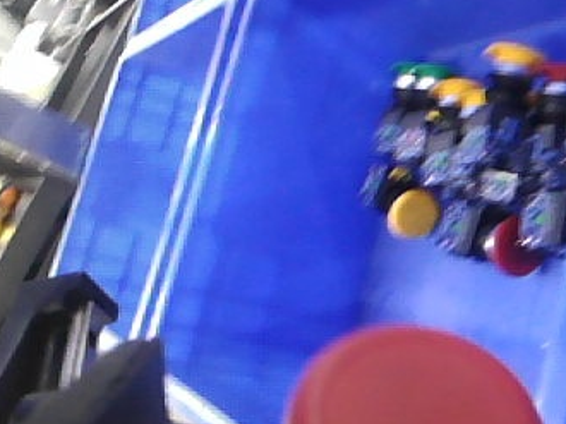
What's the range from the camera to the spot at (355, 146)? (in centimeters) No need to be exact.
68cm

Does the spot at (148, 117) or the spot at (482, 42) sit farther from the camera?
the spot at (148, 117)

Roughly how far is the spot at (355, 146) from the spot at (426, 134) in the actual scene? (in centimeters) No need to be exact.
8cm

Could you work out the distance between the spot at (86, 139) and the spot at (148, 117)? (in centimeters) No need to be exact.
9cm

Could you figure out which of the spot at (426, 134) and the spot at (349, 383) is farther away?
the spot at (426, 134)

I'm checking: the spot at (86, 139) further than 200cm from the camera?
no

